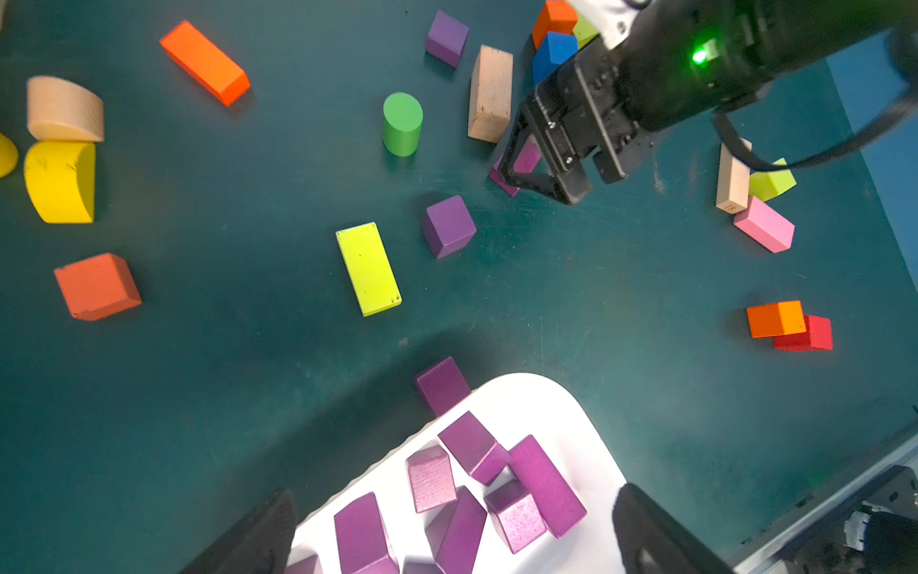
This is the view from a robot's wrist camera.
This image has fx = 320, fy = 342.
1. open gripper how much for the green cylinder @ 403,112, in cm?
Approximately 2.7 centimetres.
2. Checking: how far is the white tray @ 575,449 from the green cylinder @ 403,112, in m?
Approximately 0.262 metres.
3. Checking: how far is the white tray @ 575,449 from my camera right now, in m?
Approximately 0.230 metres.
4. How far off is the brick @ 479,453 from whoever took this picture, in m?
Approximately 0.217 metres.
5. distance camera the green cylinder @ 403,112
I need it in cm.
Approximately 23.8 centimetres.
